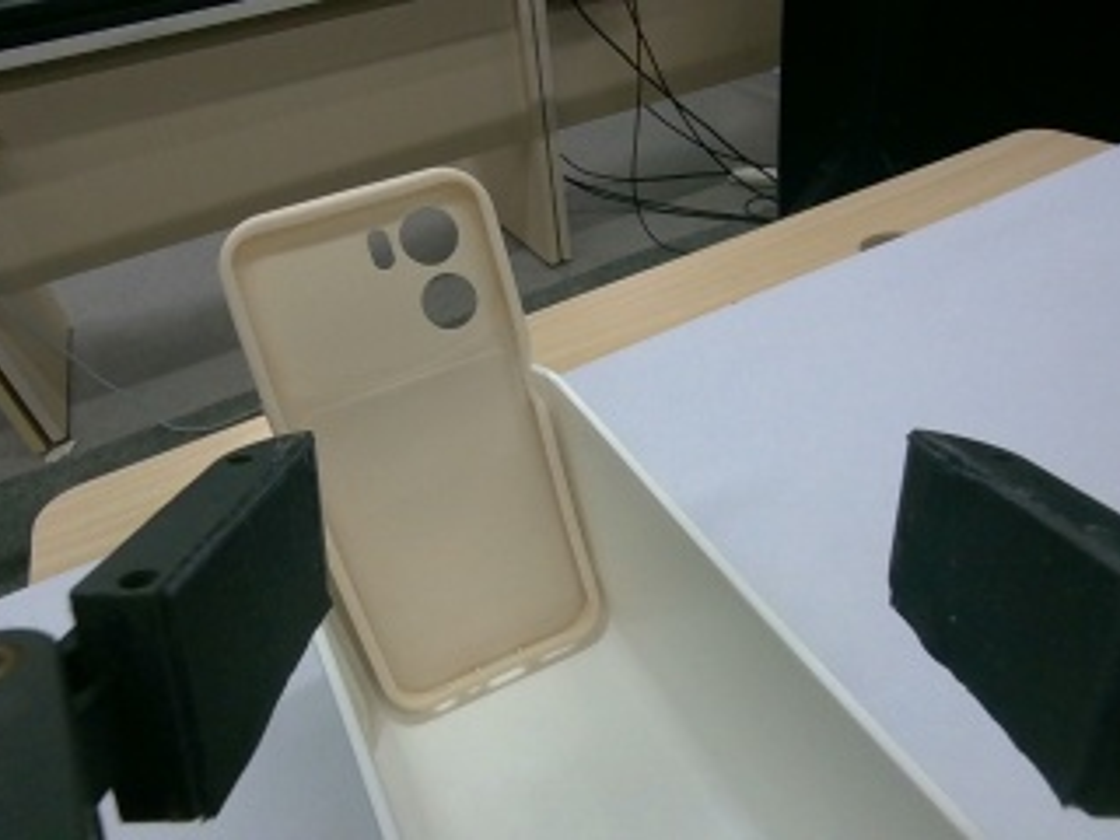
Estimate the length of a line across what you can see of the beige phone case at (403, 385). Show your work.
Real size ≈ 17.0 cm
Edges: (339, 193), (502, 681)
Size in pixels = sqrt((502 - 339)^2 + (681 - 193)^2) = 515 px
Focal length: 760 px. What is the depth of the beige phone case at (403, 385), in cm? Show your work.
Depth = focal length * real size / size in pixels = 760 * 17.0 / 515 = 25.1 cm
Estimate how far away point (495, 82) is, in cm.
160.8
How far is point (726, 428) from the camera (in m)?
0.359
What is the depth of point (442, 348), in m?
0.240
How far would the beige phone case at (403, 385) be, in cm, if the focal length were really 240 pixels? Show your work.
Depth = focal length * real size / size in pixels = 240 * 17.0 / 515 = 7.9 cm
